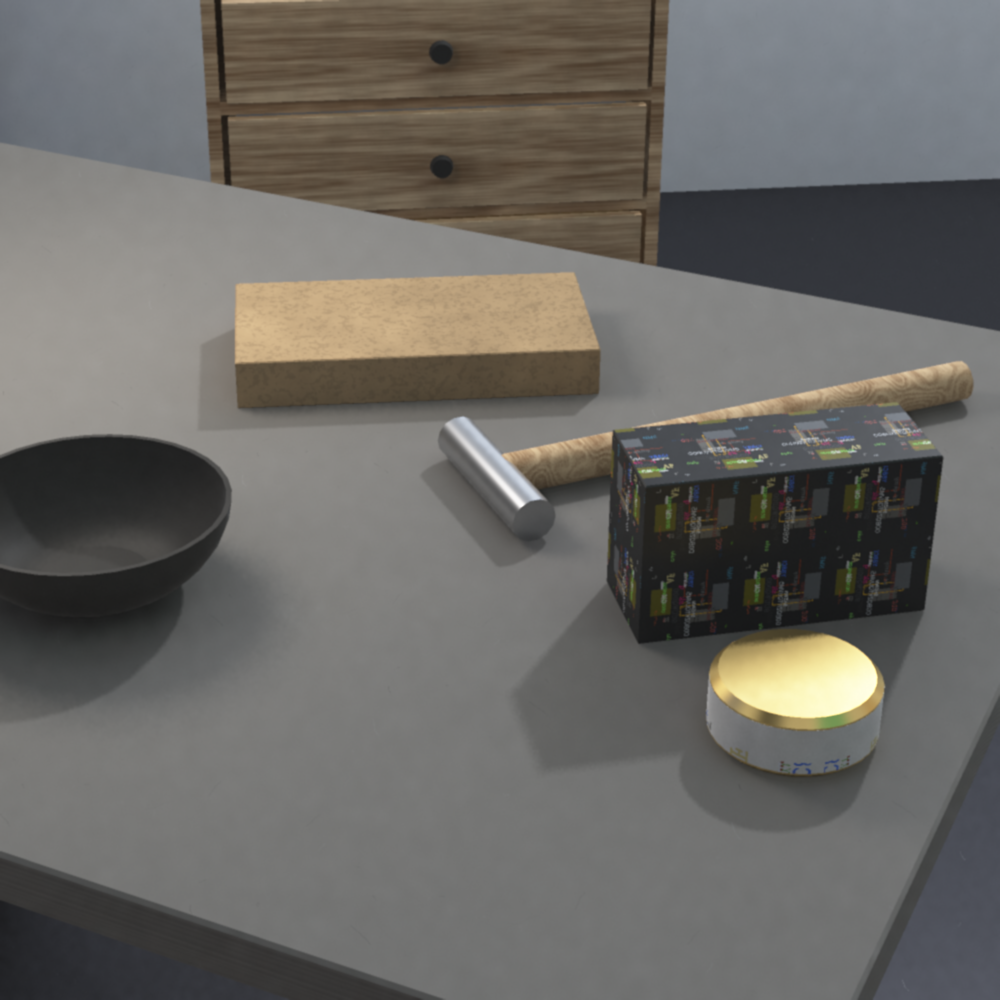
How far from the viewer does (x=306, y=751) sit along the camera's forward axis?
1054mm

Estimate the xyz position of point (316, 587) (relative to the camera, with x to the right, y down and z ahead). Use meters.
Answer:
(-0.101, 0.048, 1.185)

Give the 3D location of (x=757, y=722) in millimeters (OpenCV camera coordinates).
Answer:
(122, 106, 1026)

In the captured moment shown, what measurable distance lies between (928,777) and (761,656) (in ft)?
0.33

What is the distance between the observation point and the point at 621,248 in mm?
2644

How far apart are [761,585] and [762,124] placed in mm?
2742

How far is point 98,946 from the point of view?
6.825 ft

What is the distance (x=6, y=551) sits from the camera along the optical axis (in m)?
1.19

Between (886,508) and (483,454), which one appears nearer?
(886,508)

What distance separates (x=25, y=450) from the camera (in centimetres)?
121.5

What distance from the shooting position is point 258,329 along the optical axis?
139.8 cm

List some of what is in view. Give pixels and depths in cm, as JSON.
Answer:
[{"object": "can", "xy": [794, 702], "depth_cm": 103.2}]

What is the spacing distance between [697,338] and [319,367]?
0.27m

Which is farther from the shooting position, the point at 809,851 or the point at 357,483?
the point at 357,483

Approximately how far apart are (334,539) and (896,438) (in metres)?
0.32

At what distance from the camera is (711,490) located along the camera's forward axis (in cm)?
110.1

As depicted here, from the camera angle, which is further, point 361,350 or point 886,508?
point 361,350

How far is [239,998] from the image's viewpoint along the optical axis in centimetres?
201.9
